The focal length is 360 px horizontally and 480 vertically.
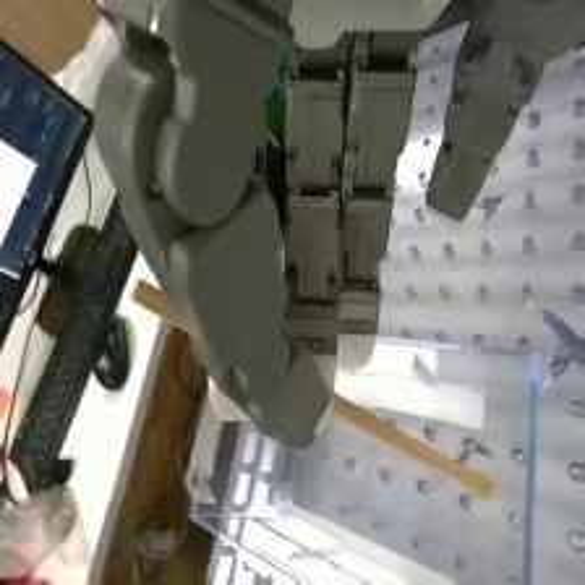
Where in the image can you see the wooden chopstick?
[411, 447]

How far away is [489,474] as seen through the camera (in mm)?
198

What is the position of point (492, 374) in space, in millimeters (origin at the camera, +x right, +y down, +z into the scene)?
(105, 34, 190)

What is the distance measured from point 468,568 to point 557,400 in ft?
0.281

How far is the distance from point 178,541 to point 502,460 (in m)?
1.432

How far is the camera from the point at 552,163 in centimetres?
23.8

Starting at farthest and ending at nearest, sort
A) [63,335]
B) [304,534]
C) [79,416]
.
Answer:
[63,335], [79,416], [304,534]

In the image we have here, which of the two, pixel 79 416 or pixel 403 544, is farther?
pixel 79 416

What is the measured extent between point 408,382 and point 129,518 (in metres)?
1.668

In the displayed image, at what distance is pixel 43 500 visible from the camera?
0.545m

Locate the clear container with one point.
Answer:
(534, 445)

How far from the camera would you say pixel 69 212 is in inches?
37.46

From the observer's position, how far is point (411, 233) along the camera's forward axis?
0.284 m

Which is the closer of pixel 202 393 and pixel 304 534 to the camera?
pixel 304 534

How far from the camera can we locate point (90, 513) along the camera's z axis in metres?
0.516

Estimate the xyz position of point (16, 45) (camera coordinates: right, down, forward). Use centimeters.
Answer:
(-147.0, -97.5, 187.5)

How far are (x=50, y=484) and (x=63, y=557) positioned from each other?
0.311 feet

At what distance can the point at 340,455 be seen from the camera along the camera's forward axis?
0.845 ft

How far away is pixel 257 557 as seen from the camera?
10.68 inches
